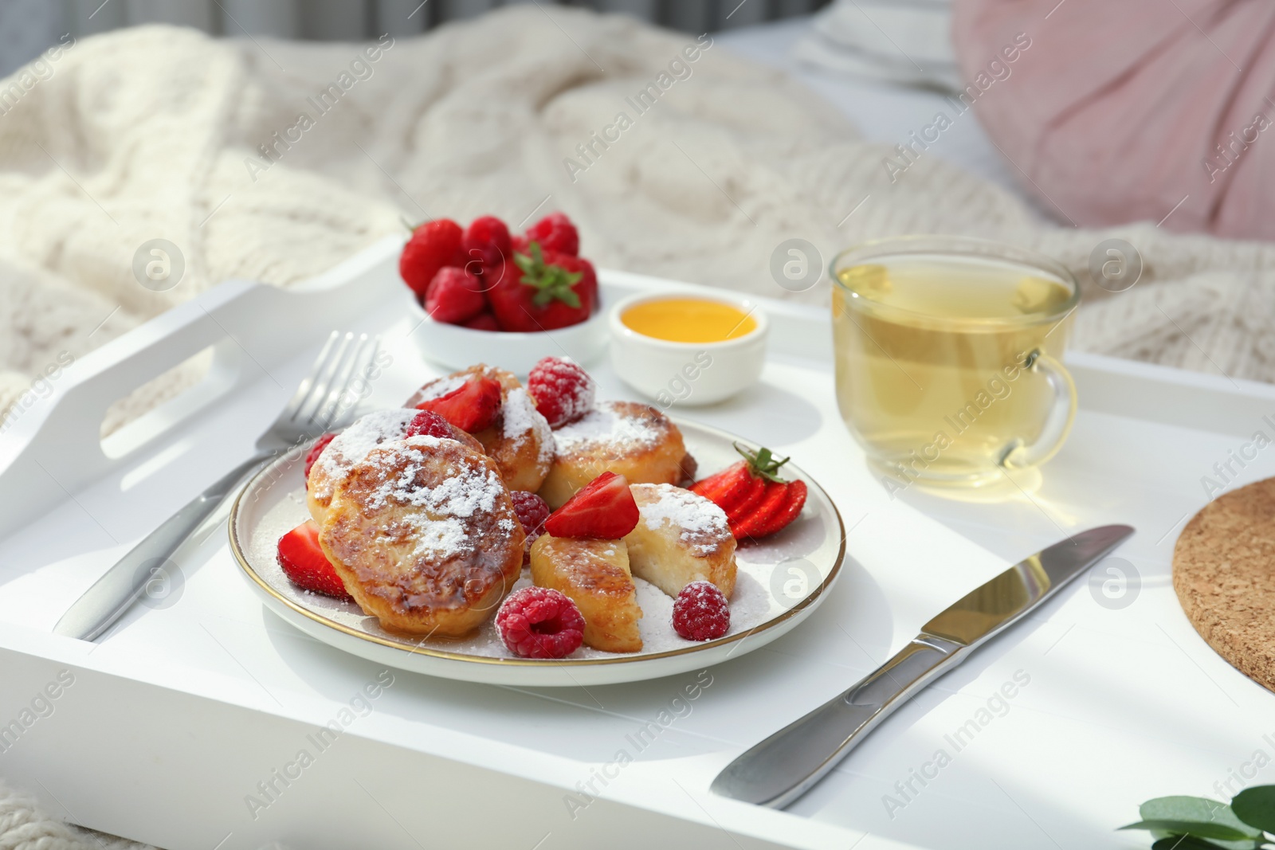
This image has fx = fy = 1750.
Operator: Taking the white plate with gold rim at (484, 659) as the reference, how far behind it is the glass cup of tea at (953, 356) in depth (centimetres)? Just the number.
Robot: 11.6
Operator: Taking pixel (680, 542) as the reference, how far behind it is the white bowl of berries at (504, 292) in depth (centimetres)? Just the number.
Robot: 17.1
Operator: Taking pixel (863, 658) as the reference, how far behind it is pixel (21, 223) in depth (centimetres)? Just the number.
Robot: 40.2
